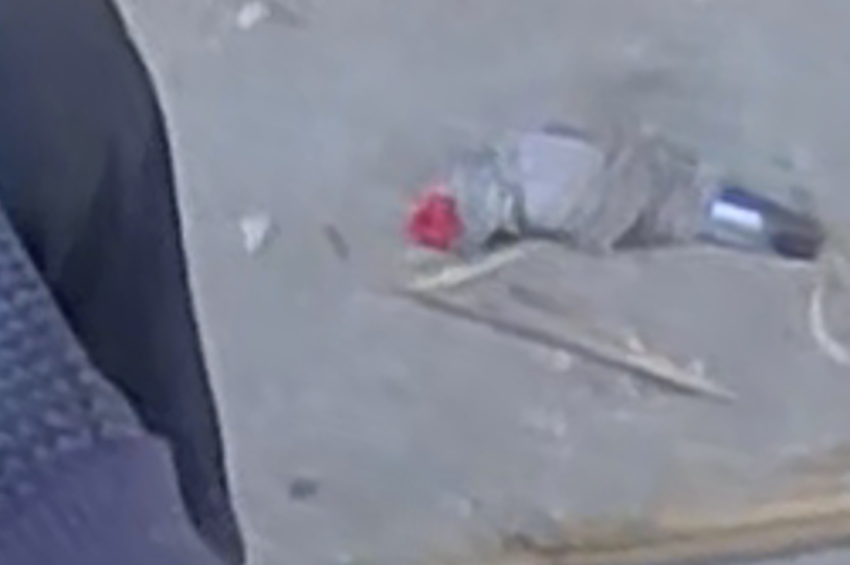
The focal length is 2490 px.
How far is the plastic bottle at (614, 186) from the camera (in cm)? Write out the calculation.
Opposite edges: (406, 218), (823, 226)
Physical size ≈ 17.4 cm
Size in the image = √((823 - 406)² + (226 - 218)²) = 417 px
Depth = focal length · physical size / size in the image = 2490 · 17.4 / 417 = 103.9 cm
